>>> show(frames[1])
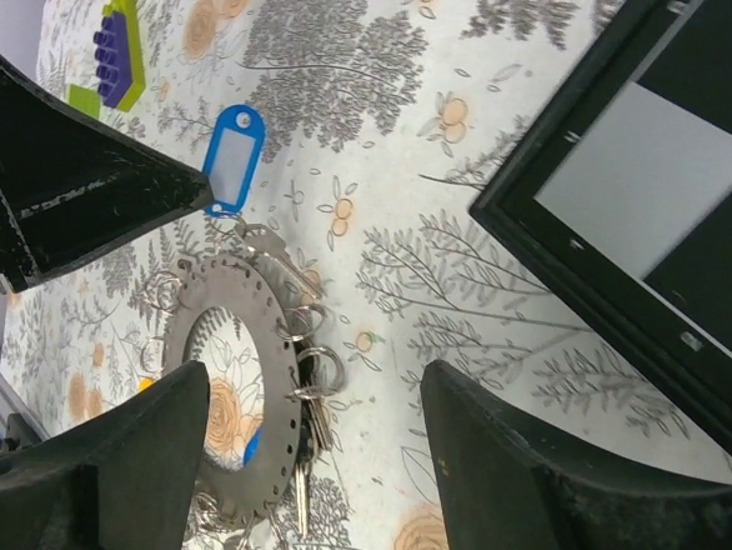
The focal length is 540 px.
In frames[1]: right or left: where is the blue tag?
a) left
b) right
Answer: a)
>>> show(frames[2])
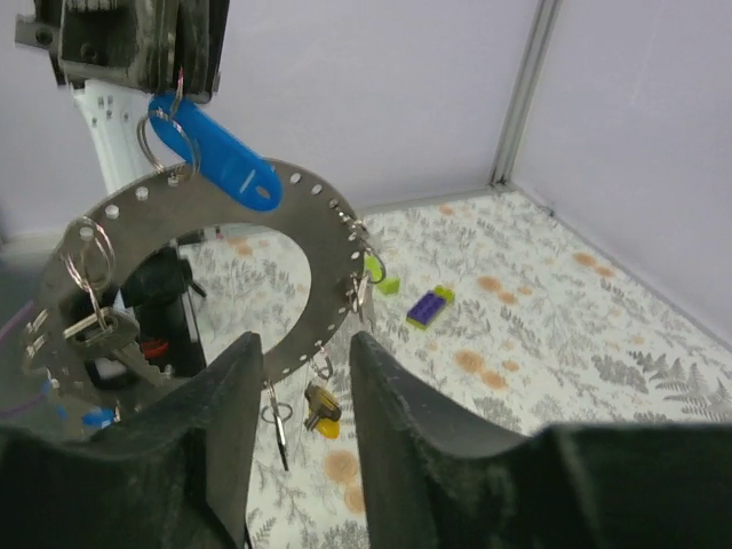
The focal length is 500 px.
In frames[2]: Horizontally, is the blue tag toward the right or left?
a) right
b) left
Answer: b)
